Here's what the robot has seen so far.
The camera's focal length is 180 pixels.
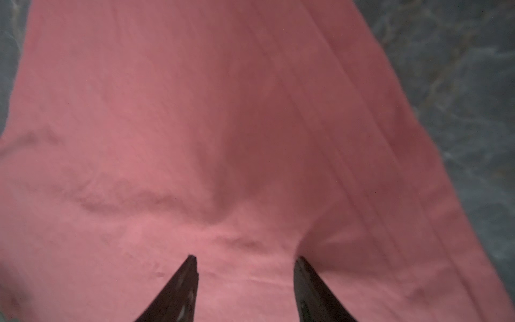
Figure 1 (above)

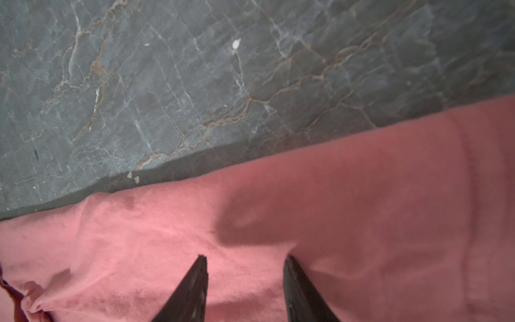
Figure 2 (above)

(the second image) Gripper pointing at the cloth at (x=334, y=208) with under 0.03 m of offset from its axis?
Nope.
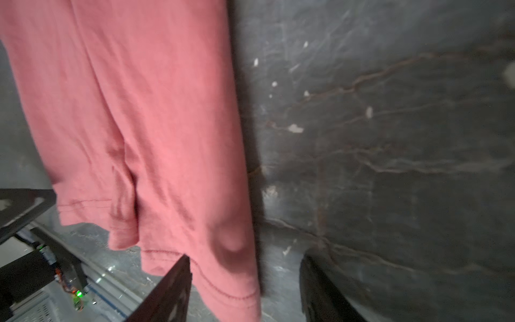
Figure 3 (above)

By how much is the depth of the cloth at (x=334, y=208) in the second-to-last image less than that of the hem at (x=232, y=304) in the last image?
0.026 m.
